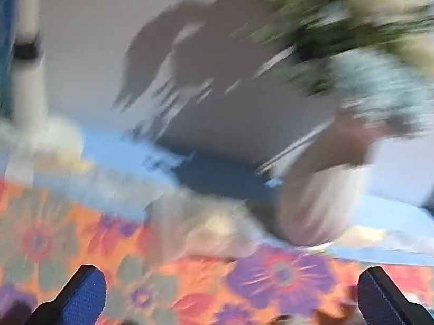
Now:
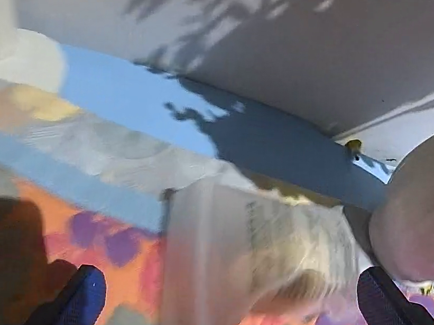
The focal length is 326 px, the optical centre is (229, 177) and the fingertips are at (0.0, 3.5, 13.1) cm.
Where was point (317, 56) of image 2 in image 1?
[234, 119]
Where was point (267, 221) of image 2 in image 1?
[200, 210]
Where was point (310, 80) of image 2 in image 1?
[233, 134]
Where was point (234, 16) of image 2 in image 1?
[181, 100]
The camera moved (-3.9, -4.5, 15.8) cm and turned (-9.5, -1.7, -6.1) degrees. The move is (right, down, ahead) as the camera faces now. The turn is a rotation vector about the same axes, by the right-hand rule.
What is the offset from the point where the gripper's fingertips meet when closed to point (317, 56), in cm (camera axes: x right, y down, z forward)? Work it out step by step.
Same point in image 1: (234, 119)
Lens distortion: too large to triangulate
Estimated depth ≈ 23.9 cm
Right of the camera ≈ 7.0 cm
Down from the camera ≈ -9.6 cm
Offset = (right, down, depth) − fingertips = (7.0, -9.6, 23.9) − (0.0, 3.5, 13.1) = (7.0, -13.1, 10.8) cm
Is that point where the fingertips would close? no
